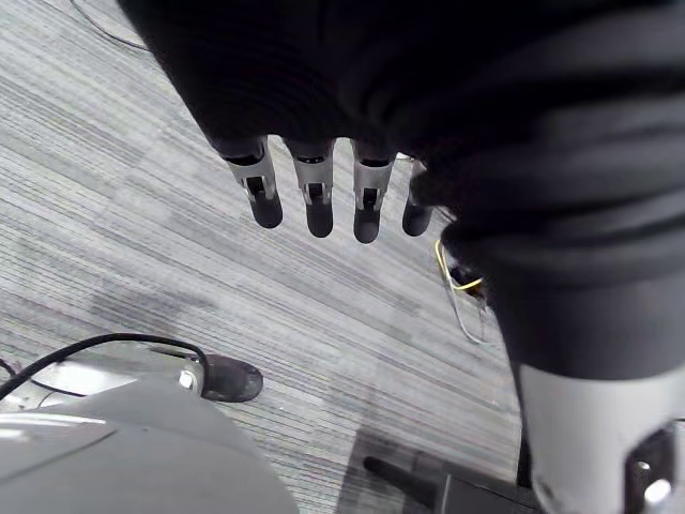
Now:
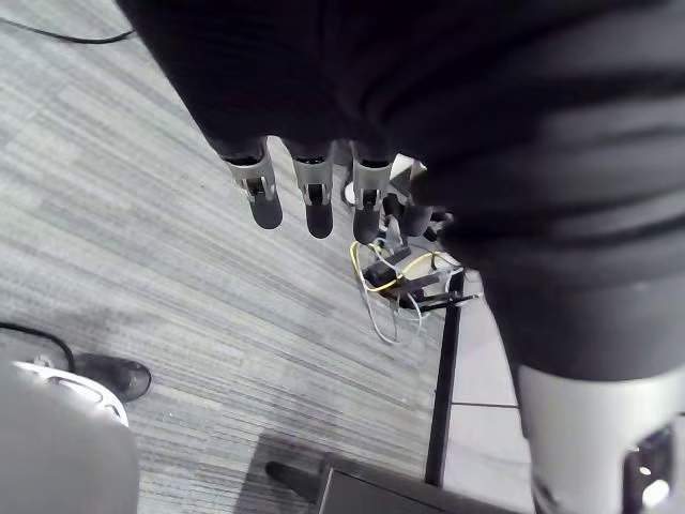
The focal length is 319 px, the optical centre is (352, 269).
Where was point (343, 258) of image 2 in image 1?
[429, 256]
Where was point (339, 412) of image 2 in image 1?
[429, 412]
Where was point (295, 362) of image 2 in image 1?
[386, 361]
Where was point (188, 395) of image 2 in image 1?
[295, 390]
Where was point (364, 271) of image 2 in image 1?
[451, 269]
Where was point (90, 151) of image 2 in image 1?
[204, 165]
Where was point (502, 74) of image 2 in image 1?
on the gripper
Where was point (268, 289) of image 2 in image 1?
[359, 290]
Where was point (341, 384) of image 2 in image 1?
[430, 385]
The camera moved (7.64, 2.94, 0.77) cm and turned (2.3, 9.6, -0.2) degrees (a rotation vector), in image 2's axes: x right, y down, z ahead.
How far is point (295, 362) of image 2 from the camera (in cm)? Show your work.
Same point in image 1: (386, 361)
Lens distortion: small
Without the rotation = (386, 361) rotated by (-2.3, -9.6, 0.2) degrees = (332, 375)
Parallax in x = 332 − 295 = 37 px
Pixels from centre = 332 − 352 = -20 px
Depth = (focal length × move right − pixels from centre × move ahead) ÷ parallax = (319 × 7.64 − (-20) × 0.77) ÷ 37 = (2437.16 − (-15.4)) ÷ 37 = 2452.56 ÷ 37 = 66.3 cm
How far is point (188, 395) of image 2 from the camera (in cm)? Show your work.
Same point in image 1: (295, 390)
Lens distortion: small
Without the rotation = (295, 390) rotated by (-2.3, -9.6, 0.2) degrees = (236, 411)
Parallax in x = 236 − 188 = 48 px
Pixels from centre = 236 − 352 = -116 px
Depth = (focal length × move right − pixels from centre × move ahead) ÷ parallax = (319 × 7.64 − (-116) × 0.77) ÷ 48 = (2437.16 − (-89.32)) ÷ 48 = 2526.48 ÷ 48 = 52.6 cm
